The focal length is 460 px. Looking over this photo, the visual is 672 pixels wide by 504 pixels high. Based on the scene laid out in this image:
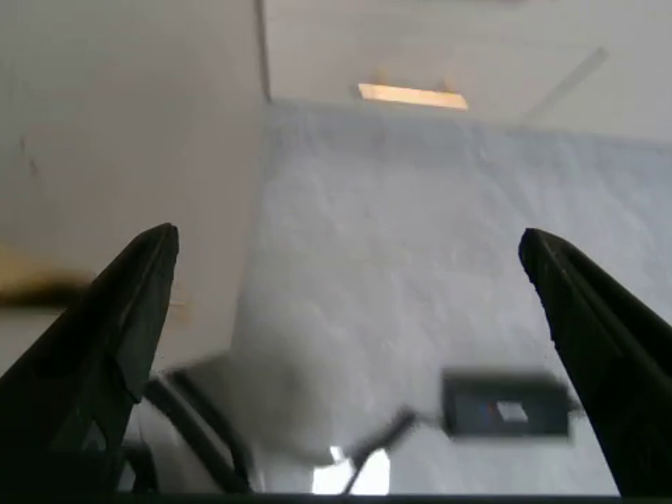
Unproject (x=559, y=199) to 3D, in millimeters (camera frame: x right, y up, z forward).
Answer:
(420, 99, 878)

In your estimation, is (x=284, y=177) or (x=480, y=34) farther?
(x=284, y=177)

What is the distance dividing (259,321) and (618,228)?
0.689 metres

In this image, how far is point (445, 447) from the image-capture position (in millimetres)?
779

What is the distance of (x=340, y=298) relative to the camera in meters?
0.806

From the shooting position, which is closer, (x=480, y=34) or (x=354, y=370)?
(x=480, y=34)

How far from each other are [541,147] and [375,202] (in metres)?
0.339

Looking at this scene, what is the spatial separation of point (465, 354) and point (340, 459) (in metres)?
0.278

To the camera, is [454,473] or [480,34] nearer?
[480,34]

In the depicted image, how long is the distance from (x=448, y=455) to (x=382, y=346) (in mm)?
210

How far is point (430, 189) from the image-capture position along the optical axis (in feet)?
2.800

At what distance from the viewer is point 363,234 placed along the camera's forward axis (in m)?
0.828

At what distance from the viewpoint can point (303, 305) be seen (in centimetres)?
79.6

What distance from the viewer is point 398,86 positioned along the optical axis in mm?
704

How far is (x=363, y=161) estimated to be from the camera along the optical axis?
2.774 ft

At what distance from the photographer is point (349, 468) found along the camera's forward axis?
29.95 inches

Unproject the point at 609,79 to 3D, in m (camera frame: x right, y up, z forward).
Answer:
(0.391, 0.248, 0.667)

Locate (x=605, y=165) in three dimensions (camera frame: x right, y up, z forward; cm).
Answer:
(51.4, 16.5, 89.3)

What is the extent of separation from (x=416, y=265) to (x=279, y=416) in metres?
0.353

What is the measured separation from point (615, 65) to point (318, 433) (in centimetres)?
70.1

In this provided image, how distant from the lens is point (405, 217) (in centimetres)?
84.1
